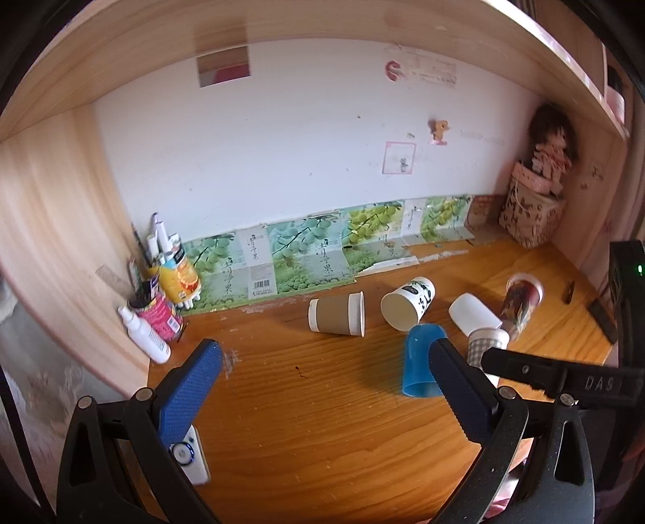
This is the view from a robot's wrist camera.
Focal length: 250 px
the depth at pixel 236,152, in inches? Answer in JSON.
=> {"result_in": 14.5}
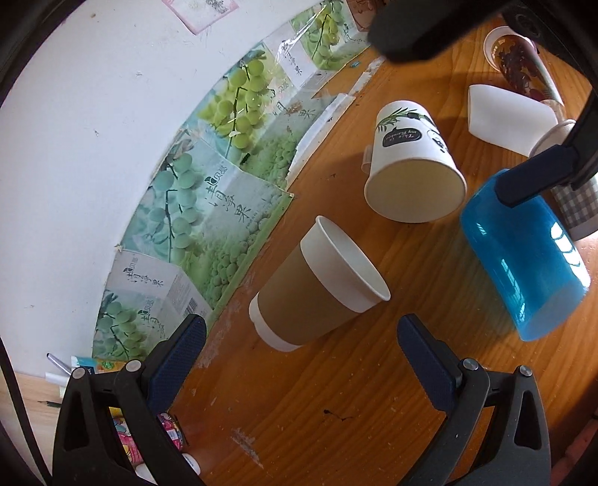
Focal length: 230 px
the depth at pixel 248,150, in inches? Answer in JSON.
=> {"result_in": 11.2}
